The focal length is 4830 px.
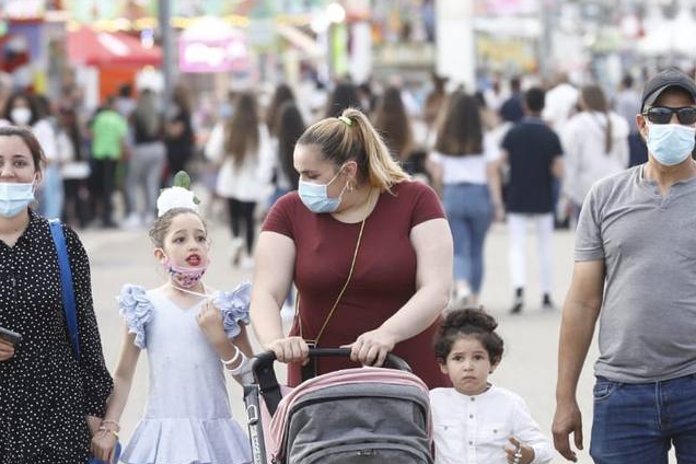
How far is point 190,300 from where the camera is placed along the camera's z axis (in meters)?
14.1

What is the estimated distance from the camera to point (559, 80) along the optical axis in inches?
2707

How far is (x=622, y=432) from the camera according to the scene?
13525mm

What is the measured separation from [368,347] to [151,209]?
186 feet

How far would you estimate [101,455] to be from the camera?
13939mm

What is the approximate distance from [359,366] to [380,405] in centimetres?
99

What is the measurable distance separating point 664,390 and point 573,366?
350mm

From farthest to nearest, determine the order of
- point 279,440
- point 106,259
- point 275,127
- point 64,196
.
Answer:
1. point 64,196
2. point 106,259
3. point 275,127
4. point 279,440

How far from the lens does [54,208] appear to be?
60.6 meters

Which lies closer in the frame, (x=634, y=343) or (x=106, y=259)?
(x=634, y=343)

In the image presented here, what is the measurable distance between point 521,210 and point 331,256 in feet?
85.5

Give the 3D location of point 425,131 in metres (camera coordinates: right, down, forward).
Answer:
(1.00, -1.30, 62.67)

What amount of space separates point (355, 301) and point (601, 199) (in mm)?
761

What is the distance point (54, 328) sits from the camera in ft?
45.4

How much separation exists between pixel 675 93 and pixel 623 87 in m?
65.2

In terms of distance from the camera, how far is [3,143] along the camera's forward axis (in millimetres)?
13735

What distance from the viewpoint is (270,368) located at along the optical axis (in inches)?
528

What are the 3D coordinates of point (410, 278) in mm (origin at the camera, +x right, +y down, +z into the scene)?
(179, 133, 13772)

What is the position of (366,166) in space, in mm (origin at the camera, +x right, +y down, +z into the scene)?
(51, -185, 13754)

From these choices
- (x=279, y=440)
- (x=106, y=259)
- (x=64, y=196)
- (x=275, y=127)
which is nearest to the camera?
(x=279, y=440)

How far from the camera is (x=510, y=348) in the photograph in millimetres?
34200

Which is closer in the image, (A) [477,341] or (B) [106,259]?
(A) [477,341]
